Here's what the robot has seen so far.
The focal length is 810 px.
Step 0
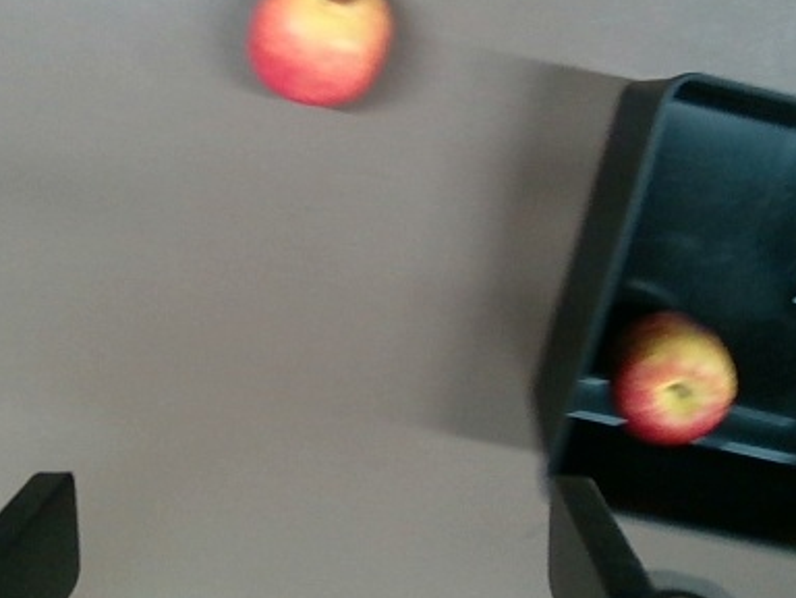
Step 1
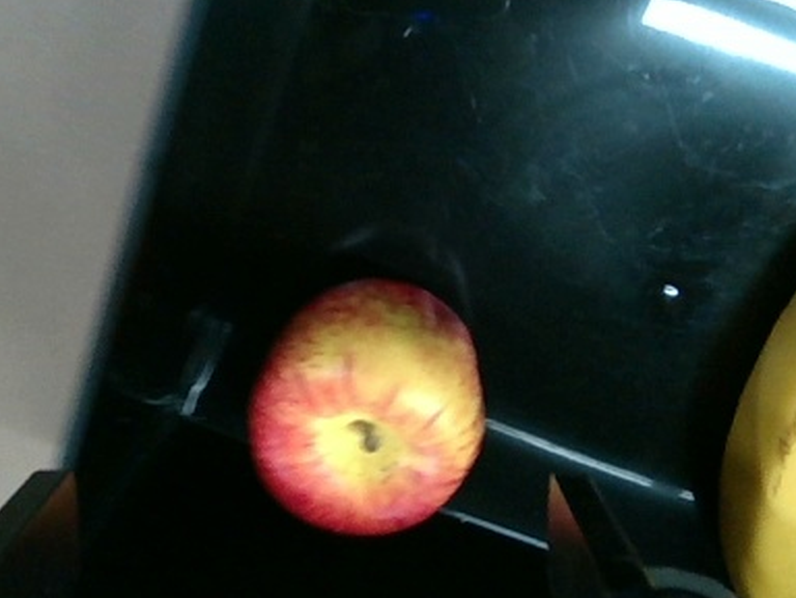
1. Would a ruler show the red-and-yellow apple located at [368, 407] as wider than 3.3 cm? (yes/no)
yes
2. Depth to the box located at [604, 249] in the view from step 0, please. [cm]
Seen from the camera, the box located at [604, 249] in the view from step 0 lies at a depth of 43.0 cm.
